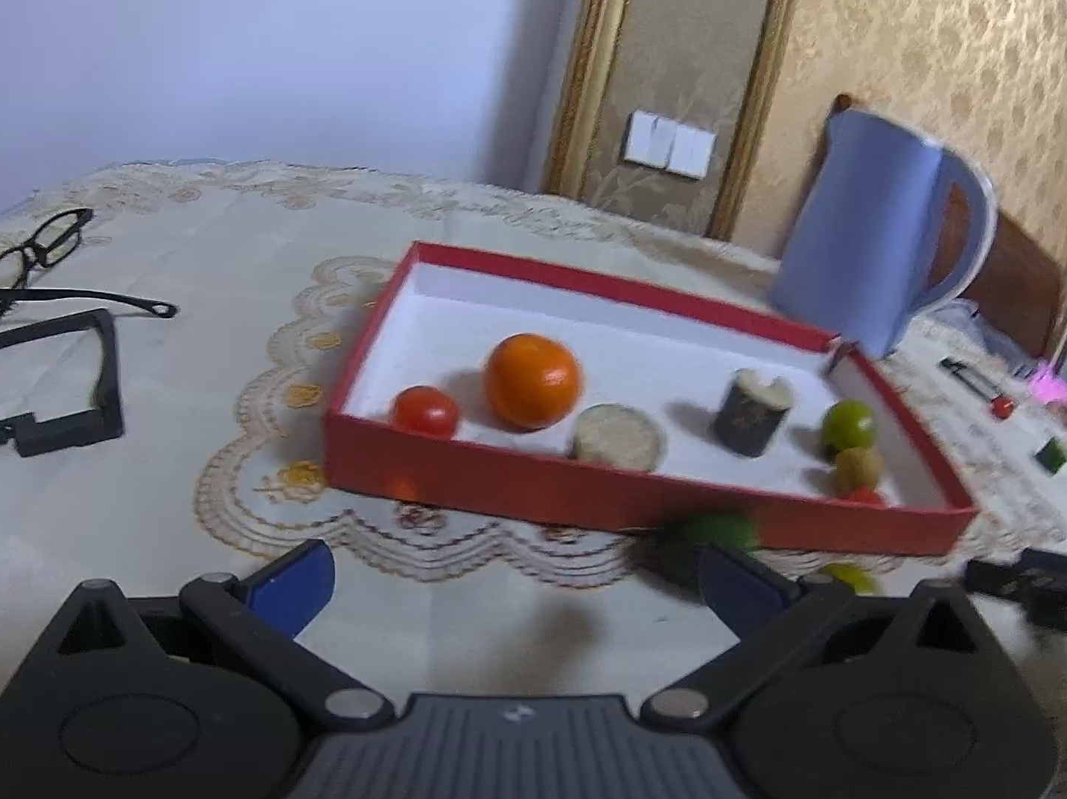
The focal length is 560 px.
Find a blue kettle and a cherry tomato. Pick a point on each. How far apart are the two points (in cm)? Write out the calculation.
Blue kettle: at (884, 238), depth ≈ 41.2 cm
Cherry tomato: at (426, 411), depth ≈ 20.5 cm
Gap across the image ≈ 40.3 cm
Depth gap = 41.2 − 20.5 = 20.7 cm
Total distance = √(gap across the image² + depth gap²) = √(40.3² + 20.7²) = 45.3 cm
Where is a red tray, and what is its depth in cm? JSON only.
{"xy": [534, 487], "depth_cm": 18.6}
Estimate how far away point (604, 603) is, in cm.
17.6
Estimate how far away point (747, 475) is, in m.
0.253
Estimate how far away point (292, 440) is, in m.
0.208
